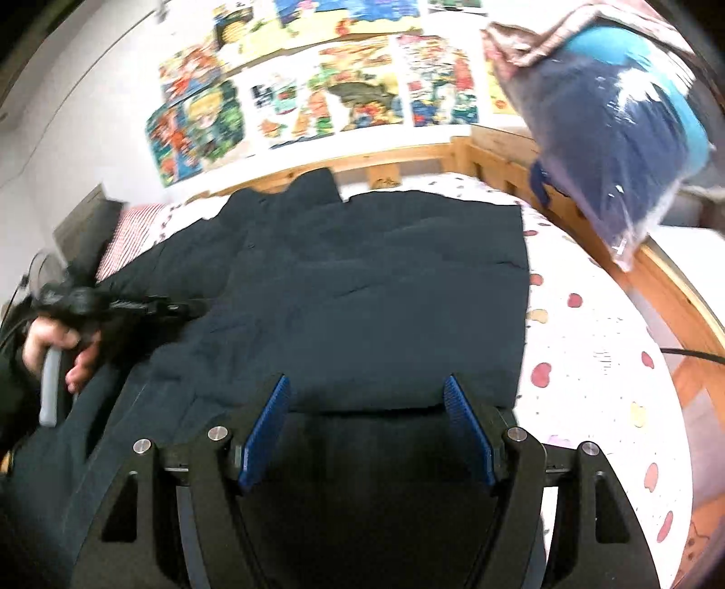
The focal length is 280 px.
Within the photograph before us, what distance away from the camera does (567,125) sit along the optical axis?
212 mm

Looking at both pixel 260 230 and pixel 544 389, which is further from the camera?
pixel 260 230

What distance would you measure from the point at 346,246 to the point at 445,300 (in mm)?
151

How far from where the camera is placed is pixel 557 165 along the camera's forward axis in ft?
0.873

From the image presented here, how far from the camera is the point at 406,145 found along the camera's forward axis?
2.794ft

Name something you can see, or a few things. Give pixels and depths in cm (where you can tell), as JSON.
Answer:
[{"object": "bed", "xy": [589, 345], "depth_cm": 13.7}, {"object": "dark padded jacket", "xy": [363, 290]}, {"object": "wooden headboard", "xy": [408, 159], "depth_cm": 83.0}]

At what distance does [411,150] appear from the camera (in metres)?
0.822

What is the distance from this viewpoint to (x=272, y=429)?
8.6 cm

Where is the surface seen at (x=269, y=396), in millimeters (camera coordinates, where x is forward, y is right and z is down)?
(93, -35, 33)

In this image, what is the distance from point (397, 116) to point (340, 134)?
8.18 inches

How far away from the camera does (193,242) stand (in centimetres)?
36.6

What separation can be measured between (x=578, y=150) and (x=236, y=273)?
17.18 inches

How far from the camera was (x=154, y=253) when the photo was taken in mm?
360

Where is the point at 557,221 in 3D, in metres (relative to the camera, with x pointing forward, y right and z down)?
(0.342, 0.296, -0.129)

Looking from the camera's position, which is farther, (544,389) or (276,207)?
(276,207)

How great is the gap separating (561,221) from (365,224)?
30.1 centimetres

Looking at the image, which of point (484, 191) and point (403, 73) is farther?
point (403, 73)

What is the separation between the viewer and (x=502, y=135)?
559 millimetres
